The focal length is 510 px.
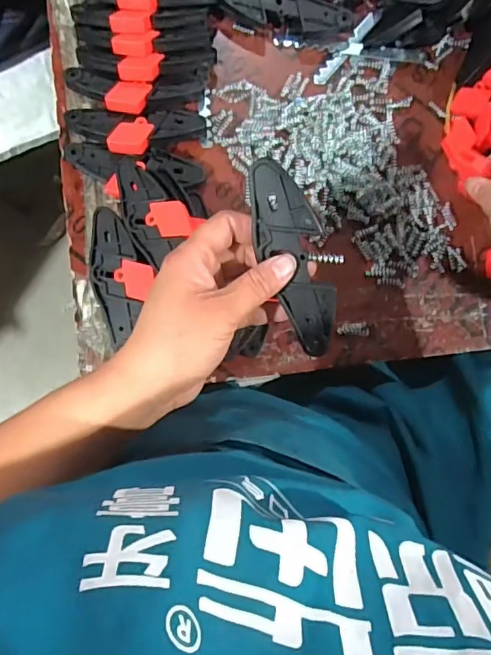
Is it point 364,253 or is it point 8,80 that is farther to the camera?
point 8,80

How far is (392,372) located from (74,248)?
0.331 m

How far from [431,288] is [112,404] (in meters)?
0.330

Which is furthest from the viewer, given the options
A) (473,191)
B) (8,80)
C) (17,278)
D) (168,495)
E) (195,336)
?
(17,278)

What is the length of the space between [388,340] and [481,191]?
0.149m

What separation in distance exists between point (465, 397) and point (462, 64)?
0.328 meters

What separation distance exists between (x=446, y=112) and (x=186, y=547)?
478 mm

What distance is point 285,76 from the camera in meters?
0.496

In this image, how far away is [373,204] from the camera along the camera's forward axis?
18.89 inches

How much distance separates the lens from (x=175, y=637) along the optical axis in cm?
15.1

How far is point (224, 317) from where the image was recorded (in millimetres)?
286

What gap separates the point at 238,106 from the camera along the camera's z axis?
487 mm

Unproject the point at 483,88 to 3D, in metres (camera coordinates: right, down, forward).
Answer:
(0.232, -0.232, 0.493)

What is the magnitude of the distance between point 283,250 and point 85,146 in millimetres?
263

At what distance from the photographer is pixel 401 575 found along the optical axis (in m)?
0.216

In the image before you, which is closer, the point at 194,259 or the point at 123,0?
the point at 194,259

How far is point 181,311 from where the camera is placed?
28.3cm

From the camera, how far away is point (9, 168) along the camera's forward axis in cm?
109.9

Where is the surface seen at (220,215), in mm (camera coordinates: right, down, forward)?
(-15, -69, 315)

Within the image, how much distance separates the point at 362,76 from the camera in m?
0.498

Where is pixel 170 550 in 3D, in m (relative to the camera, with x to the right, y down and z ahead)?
(-0.025, 0.076, 0.176)

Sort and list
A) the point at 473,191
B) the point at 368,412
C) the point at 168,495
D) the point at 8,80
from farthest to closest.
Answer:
the point at 8,80 > the point at 368,412 > the point at 473,191 > the point at 168,495

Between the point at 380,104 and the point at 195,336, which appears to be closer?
the point at 195,336
